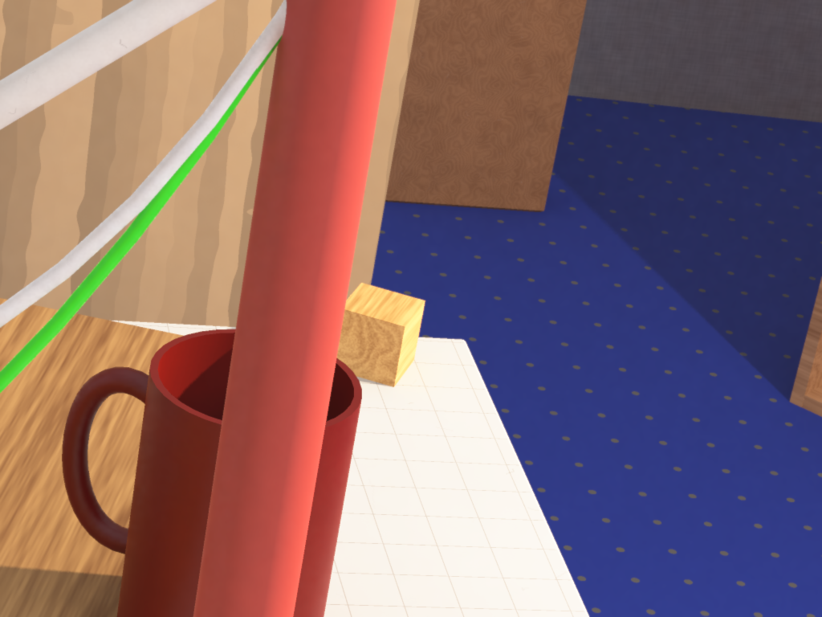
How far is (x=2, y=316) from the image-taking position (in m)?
0.593

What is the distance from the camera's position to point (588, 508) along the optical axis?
8.080 ft

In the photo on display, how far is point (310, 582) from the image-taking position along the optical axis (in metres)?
0.935

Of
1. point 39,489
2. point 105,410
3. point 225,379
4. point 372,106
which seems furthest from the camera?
point 105,410

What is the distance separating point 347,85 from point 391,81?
86.7 cm

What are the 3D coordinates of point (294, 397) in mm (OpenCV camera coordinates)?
(-28, 21, 608)

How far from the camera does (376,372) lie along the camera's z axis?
1186mm

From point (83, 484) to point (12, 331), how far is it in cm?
21.6

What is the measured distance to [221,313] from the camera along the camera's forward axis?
148.3 cm

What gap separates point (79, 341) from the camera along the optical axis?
1.175 meters

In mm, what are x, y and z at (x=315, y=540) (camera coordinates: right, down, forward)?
(-35, 85, 926)

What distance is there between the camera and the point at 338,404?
3.114 feet

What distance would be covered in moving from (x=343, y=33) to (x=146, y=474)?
38.5 cm

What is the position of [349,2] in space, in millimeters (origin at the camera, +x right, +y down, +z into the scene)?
(-14, -68, 564)

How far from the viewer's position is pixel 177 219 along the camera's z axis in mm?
1450

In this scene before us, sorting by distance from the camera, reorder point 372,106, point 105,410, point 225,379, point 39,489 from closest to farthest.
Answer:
point 372,106 < point 225,379 < point 39,489 < point 105,410

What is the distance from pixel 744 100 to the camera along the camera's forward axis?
138.27 inches

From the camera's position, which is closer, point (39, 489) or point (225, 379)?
point (225, 379)

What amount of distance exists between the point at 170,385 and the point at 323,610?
4.10 inches

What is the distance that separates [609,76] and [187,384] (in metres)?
2.564

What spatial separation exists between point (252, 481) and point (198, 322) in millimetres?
870

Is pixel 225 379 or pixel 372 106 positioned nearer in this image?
pixel 372 106

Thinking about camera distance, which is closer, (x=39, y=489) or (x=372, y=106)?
(x=372, y=106)
